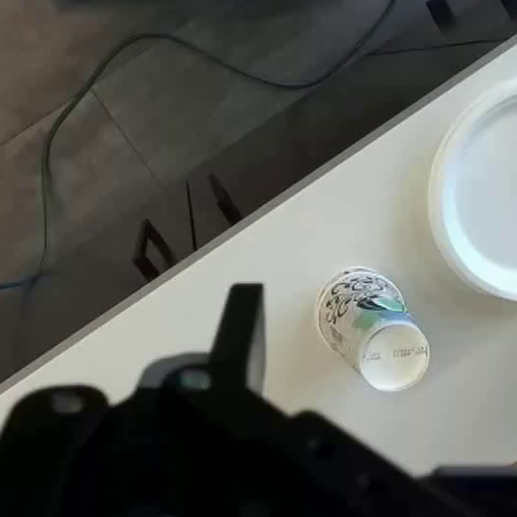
<question>Edge to edge, how wide is the paper cup at column 365, row 323?</question>
<answer>~7.4 centimeters</answer>
<question>Depth of the paper cup at column 365, row 323 from the viewer?</question>
<answer>~60.0 centimeters</answer>
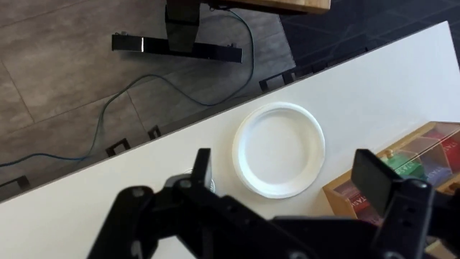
<question>Edge to edge, how wide is the round white plate at column 278, row 141?</question>
<answer>~22.3 centimeters</answer>
<question>Depth of the round white plate at column 278, row 141 from the viewer?</question>
<answer>~62.0 centimeters</answer>
